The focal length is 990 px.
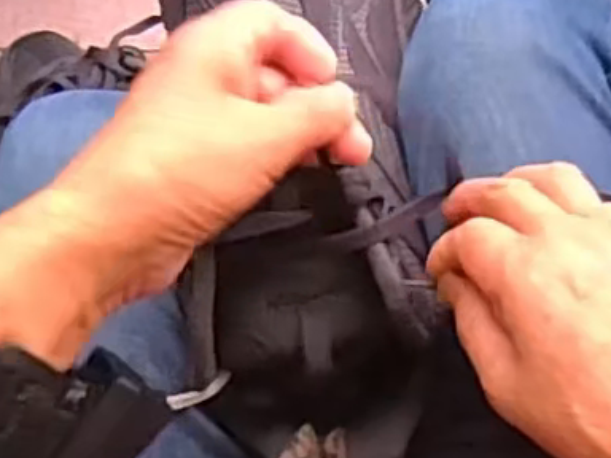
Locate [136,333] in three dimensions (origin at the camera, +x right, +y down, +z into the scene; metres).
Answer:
(-0.072, 0.044, 0.429)

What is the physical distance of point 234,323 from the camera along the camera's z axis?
0.412 m

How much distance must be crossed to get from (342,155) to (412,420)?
13.5cm

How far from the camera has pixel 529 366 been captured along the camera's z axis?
319 mm

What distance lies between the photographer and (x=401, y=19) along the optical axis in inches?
19.77

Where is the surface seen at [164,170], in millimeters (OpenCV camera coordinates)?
(-42, -17, 293)

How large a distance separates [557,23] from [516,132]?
0.217 ft

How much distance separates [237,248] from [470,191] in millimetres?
95

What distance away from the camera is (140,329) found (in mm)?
429

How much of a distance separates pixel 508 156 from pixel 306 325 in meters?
0.107

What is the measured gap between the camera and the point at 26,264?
0.925 feet

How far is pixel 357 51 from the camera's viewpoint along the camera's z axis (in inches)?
17.82

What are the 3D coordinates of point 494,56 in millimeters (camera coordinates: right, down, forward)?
(79, -73, 412)

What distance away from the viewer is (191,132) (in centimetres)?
30.0

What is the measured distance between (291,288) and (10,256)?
144mm

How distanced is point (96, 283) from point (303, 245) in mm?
118

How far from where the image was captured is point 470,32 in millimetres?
421

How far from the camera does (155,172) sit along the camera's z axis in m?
0.293
